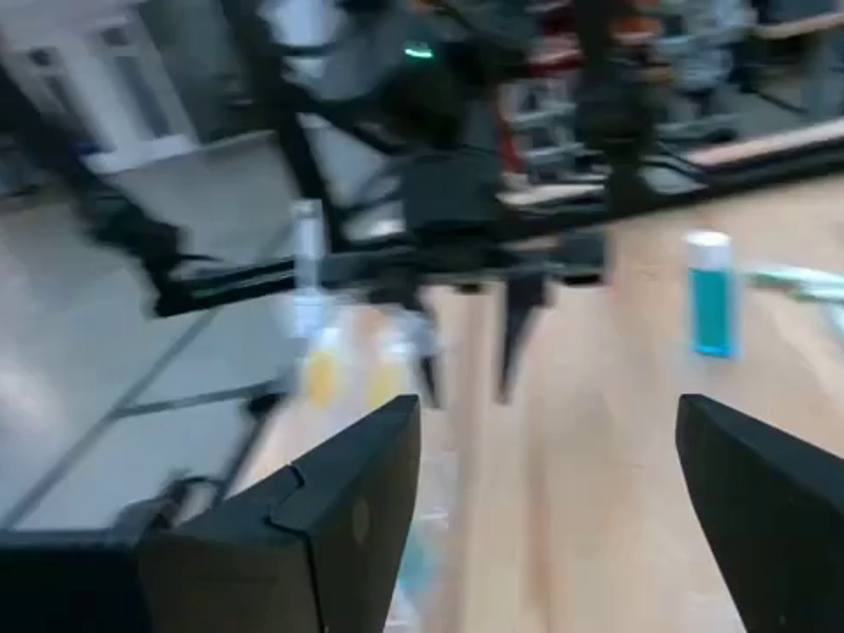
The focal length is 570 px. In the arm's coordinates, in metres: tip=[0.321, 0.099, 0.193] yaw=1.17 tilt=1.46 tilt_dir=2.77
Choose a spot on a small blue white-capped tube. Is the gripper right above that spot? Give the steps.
Small blue white-capped tube: pixel (707, 243)
Going straight down, the gripper lands: below the image
Error right in the image: about 0.113 m
Error up in the image: about 0.275 m
Image right, in the arm's axes = (cos(yaw), sin(yaw)) = (cos(1.17), sin(1.17)) = (0.390, 0.921)
Image up, in the arm's axes = (-sin(yaw), cos(yaw)) = (-0.921, 0.390)
Move = error right * image right + error up * image up = 0.113 * (0.390, 0.921) + 0.275 * (-0.921, 0.390) = (-0.209, 0.211) m
Goal = tip + move = (0.321, 0.099) + (-0.209, 0.211) = (0.112, 0.310) m
Length of the move = sqrt((-0.209)^2 + 0.211^2) = 0.297 m
Lined up (within 0.02 m)? 0.297 >= 0.02, so no
